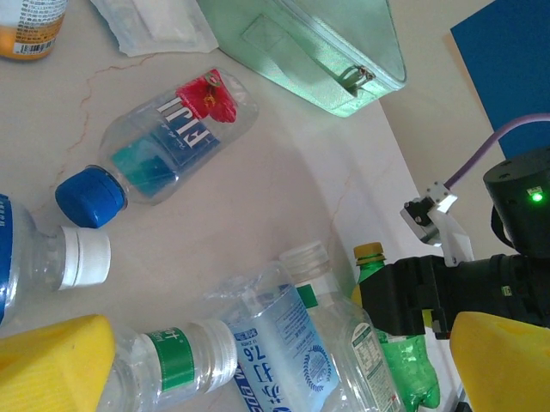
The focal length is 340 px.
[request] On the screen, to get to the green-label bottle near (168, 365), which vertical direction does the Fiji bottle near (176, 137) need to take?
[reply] down
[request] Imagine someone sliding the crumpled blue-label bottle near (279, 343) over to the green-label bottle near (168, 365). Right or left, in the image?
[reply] left
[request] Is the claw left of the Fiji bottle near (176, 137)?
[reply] no
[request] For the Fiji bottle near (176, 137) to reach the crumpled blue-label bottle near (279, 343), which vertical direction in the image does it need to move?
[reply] down
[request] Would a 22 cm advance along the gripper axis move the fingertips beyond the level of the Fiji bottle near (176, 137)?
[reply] yes
